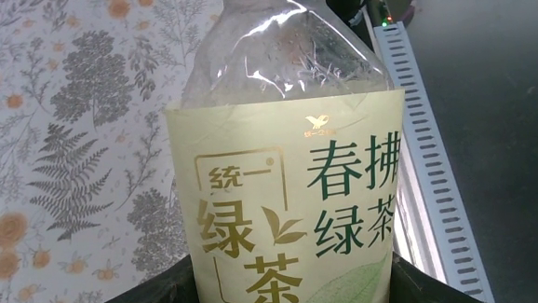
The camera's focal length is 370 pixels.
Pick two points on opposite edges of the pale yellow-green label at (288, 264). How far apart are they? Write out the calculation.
Actual span ≈ 5.5 cm
Edge pixels: (195, 273), (390, 256)
Span in pixels = √((390 − 195)² + (273 − 256)²) = 196 px
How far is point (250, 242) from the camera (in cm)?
8.8
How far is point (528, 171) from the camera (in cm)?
40.4
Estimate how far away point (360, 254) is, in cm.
9.6
